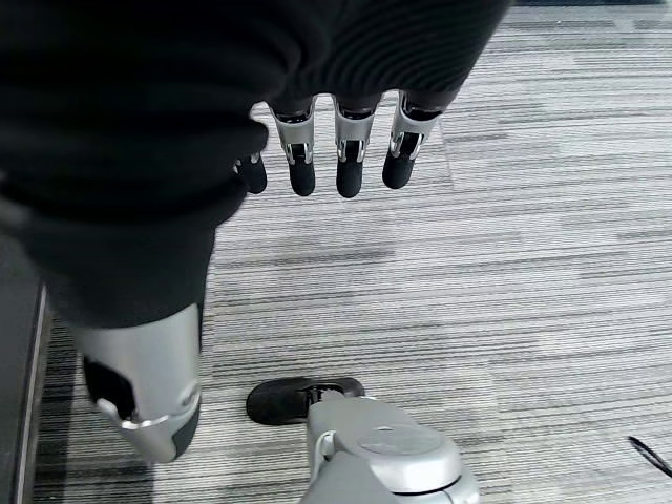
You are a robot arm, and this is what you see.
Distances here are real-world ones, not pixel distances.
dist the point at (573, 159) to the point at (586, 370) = 40.5 cm.
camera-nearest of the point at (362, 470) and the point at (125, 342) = The point at (125, 342).
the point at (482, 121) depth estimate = 68.6 cm.
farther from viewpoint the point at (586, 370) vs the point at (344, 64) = The point at (586, 370).
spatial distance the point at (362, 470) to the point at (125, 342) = 20.2 cm.
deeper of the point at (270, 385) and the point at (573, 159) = The point at (573, 159).
